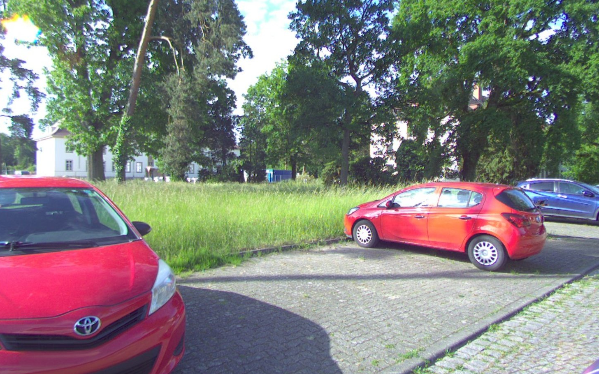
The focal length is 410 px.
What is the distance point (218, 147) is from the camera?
173 feet

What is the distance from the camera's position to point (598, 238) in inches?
457

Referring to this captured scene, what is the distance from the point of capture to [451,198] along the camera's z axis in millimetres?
8169

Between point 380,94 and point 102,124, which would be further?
point 380,94

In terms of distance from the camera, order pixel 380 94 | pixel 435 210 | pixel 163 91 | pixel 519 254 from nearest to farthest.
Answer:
pixel 519 254
pixel 435 210
pixel 163 91
pixel 380 94

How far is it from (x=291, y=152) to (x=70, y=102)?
31322mm

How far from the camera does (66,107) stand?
26349 mm

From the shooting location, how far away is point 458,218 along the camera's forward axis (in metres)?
7.78

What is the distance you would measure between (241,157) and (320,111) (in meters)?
23.4

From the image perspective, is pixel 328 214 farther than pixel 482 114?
No

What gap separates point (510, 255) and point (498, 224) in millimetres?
520

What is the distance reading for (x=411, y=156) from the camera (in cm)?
5756

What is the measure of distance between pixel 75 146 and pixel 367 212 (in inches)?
924

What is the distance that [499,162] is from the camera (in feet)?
173

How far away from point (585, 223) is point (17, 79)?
4512 cm

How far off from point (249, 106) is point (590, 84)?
34.6 metres

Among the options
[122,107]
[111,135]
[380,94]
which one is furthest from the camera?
[380,94]

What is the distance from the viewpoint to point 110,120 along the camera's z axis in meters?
26.8

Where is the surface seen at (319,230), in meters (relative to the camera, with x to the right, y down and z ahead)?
(0.44, 0.98, 9.63)

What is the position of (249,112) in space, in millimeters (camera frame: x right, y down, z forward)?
(-6838, -9649, 54393)

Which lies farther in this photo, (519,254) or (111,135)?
(111,135)

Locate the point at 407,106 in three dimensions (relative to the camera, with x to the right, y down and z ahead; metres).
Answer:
(8.69, -6.36, 34.28)

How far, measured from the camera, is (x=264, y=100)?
162ft
